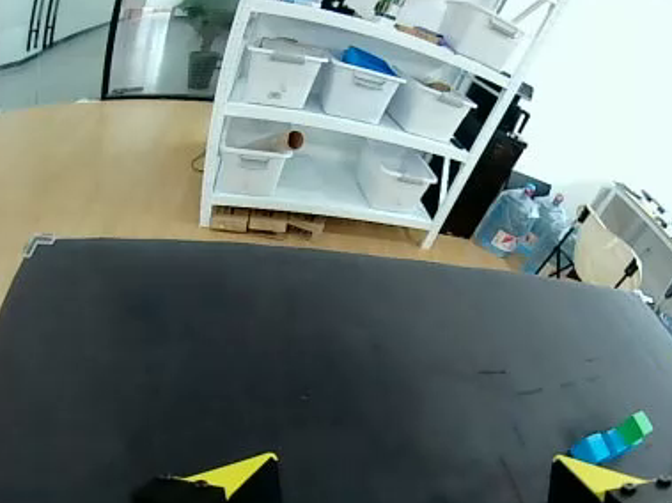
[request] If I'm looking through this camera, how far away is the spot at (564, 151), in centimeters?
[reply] 231.7
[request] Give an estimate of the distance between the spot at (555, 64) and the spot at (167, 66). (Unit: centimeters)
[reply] 274.3
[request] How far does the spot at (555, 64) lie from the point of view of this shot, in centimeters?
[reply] 193.8
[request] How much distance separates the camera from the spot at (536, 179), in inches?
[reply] 89.0
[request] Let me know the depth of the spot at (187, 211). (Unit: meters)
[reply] 1.631
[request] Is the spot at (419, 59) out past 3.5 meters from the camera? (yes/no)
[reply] No
